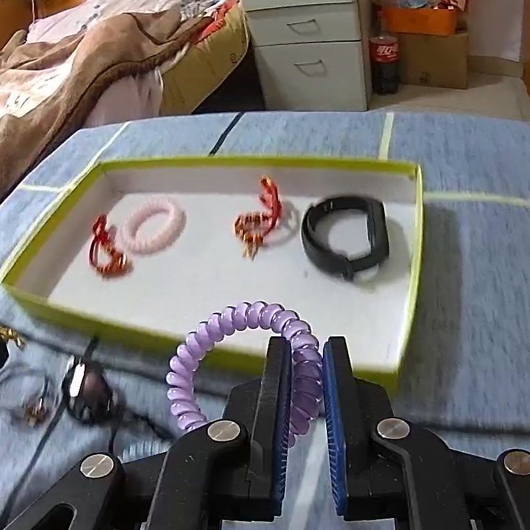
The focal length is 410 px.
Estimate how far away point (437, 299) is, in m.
0.225
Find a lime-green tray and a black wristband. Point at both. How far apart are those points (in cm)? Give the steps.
Lime-green tray: pixel (152, 307), depth ≈ 25.1 cm
Black wristband: pixel (325, 259), depth ≈ 24.5 cm
Difference across the image ≈ 11.6 cm
Depth difference = 25.1 - 24.5 = 0.6 cm
Straight-line distance = √(difference across the image² + depth difference²) = √(11.6² + 0.6²) = 11.6 cm
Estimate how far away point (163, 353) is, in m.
0.221
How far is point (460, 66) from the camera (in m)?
1.395
